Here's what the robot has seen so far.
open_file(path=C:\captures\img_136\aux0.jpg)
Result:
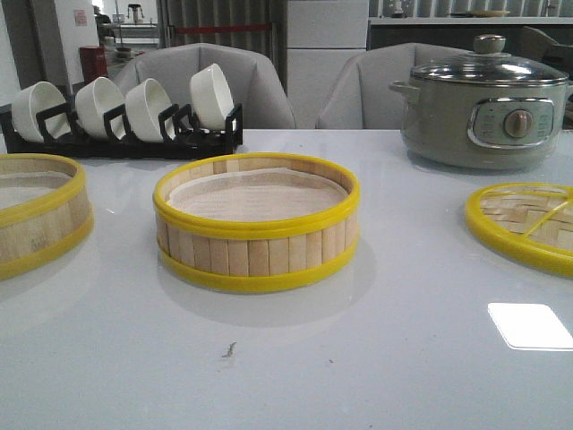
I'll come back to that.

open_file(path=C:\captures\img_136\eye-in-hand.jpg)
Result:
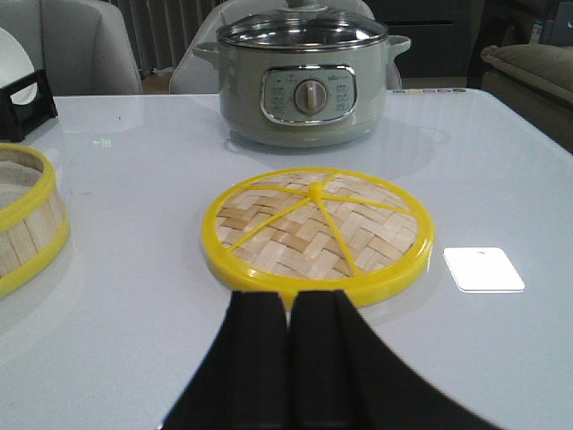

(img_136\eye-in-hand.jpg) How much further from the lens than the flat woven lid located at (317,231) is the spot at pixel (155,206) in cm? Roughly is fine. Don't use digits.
Eleven centimetres.

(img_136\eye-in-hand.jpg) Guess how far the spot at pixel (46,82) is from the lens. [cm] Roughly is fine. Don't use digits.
Seventy-four centimetres.

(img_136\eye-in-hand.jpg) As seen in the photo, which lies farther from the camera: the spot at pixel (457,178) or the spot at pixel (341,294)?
The spot at pixel (457,178).

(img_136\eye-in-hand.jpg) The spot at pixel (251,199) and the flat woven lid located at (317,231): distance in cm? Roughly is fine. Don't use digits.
Nine centimetres.

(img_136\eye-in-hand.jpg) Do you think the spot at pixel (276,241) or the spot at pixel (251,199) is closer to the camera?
The spot at pixel (276,241).

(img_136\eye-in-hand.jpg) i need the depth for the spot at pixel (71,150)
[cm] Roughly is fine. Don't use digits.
Sixty-four centimetres.

